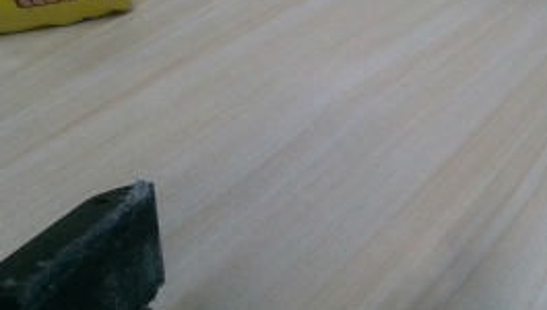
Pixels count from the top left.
distance to pixel (411, 288) minus distance to pixel (129, 302) - 1.6 inches
depth offset pixel (395, 38) relative to pixel (259, 236) - 1.8 inches
measured distance pixel (228, 195) to pixel (486, 187) - 3.2 inches
range to pixel (228, 195) - 5.2 inches
depth of pixel (486, 187) - 5.4 inches
estimated depth of pixel (85, 5) - 6.0 inches
